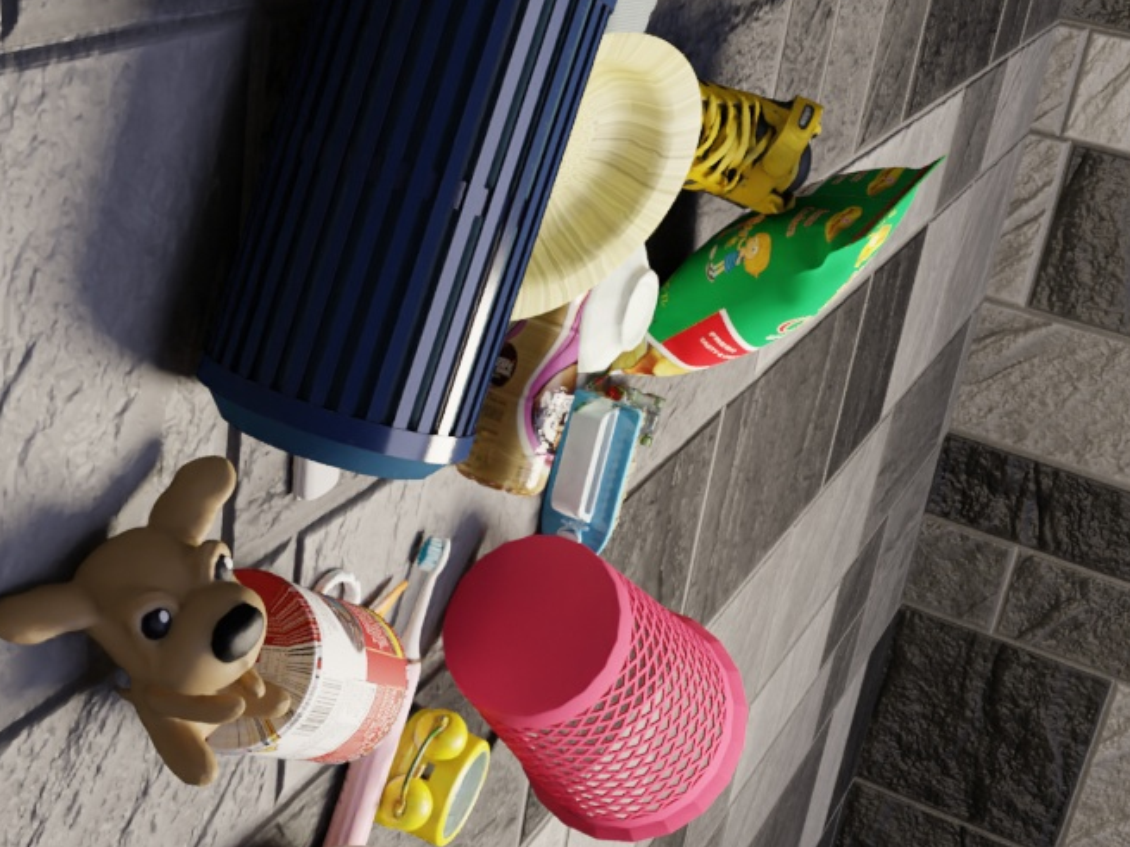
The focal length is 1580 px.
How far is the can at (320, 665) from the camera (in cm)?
79.4
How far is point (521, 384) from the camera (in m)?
0.964
